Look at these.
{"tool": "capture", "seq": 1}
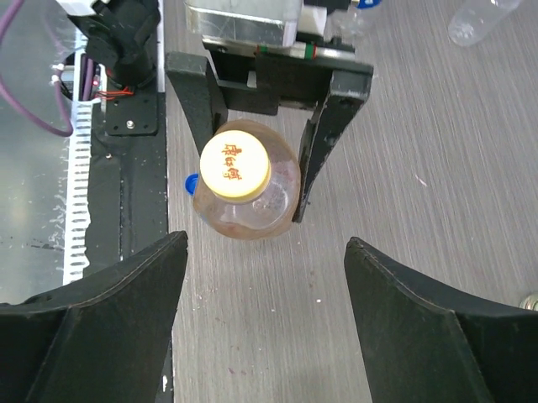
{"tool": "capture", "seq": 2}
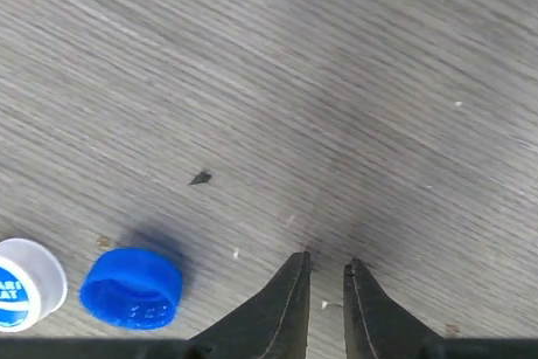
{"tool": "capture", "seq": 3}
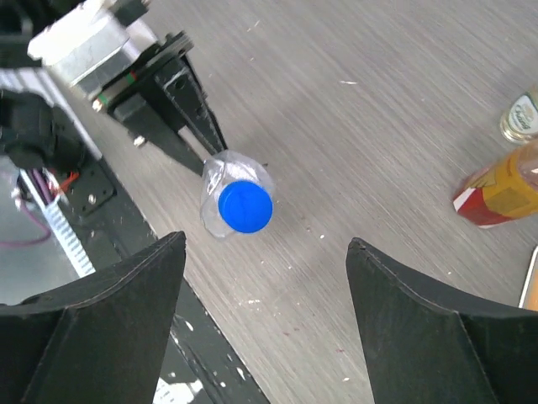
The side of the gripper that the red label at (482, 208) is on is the right.
